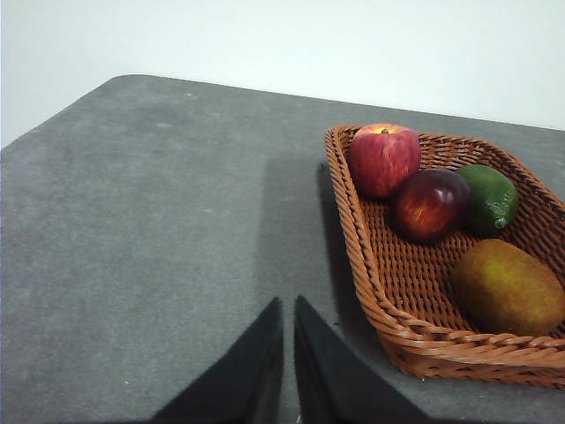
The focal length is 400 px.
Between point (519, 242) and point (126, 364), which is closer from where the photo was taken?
point (126, 364)

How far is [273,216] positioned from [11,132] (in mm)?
632

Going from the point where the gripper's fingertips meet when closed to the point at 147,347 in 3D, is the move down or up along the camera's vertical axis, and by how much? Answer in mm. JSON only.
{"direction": "down", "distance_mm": 50}

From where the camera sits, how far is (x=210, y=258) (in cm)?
31.1

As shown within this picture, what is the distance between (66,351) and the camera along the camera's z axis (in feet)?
0.749

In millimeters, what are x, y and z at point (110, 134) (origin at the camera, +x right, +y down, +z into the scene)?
(-209, -91, 472)

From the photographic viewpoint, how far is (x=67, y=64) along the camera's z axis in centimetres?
67.1

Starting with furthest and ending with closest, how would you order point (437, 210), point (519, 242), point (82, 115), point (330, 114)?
point (330, 114) → point (82, 115) → point (519, 242) → point (437, 210)

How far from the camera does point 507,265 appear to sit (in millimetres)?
258

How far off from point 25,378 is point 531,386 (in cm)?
29.3

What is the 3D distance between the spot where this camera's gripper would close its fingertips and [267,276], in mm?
181

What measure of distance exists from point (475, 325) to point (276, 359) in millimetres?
219

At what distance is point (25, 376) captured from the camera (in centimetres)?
21.2

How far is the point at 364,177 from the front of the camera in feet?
1.240

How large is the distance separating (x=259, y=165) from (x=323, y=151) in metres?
0.099

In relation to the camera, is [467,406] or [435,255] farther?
[435,255]

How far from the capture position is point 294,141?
526mm

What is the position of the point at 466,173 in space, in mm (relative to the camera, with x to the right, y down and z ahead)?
(161, -35, 366)

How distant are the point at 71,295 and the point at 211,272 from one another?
91 millimetres

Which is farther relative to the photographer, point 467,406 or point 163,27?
point 163,27

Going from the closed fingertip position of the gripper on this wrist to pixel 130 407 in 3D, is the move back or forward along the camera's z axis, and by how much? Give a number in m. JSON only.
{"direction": "forward", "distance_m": 0.083}

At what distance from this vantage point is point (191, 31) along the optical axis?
0.644 metres

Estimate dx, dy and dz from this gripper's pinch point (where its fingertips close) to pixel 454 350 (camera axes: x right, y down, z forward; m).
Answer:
(0.079, 0.037, 0.072)

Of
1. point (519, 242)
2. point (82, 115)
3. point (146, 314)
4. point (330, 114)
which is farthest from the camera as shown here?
point (330, 114)

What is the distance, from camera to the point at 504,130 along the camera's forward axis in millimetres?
688

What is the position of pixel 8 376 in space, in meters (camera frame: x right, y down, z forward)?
(-0.148, 0.087, 0.211)

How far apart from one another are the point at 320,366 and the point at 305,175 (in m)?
0.375
